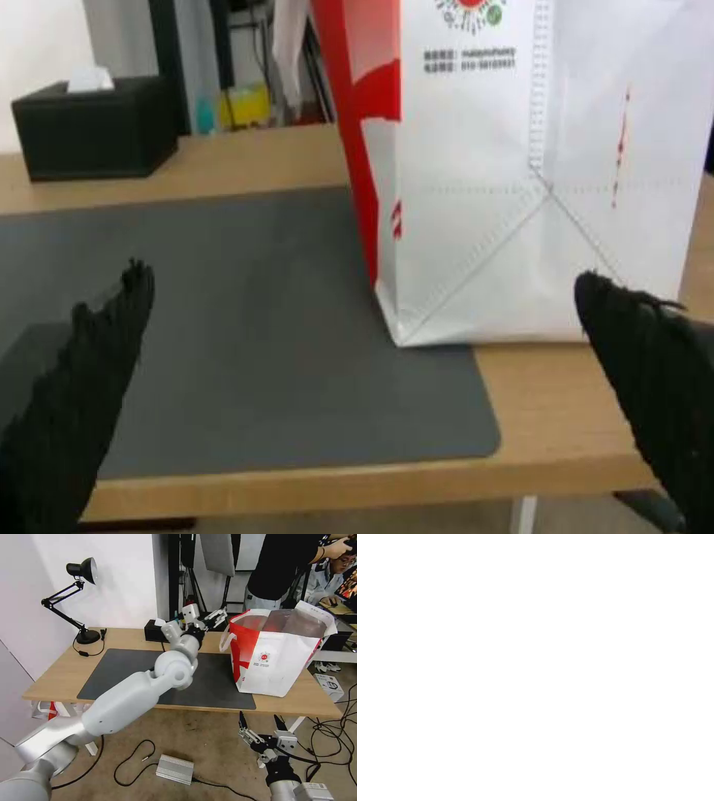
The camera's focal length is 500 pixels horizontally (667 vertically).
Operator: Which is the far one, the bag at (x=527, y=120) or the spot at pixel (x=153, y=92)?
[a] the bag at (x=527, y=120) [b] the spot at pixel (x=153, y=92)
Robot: b
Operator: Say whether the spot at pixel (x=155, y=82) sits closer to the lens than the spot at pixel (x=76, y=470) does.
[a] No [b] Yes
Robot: a
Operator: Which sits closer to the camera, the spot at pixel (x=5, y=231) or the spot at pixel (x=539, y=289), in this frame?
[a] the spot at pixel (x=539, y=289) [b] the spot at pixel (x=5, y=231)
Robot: a
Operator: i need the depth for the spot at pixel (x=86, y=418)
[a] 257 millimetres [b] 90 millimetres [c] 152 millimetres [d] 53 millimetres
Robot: b
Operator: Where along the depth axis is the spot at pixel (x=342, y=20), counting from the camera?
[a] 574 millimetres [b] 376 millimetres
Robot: b
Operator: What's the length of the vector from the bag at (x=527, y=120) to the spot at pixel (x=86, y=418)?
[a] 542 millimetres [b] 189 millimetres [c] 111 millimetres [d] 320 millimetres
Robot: d
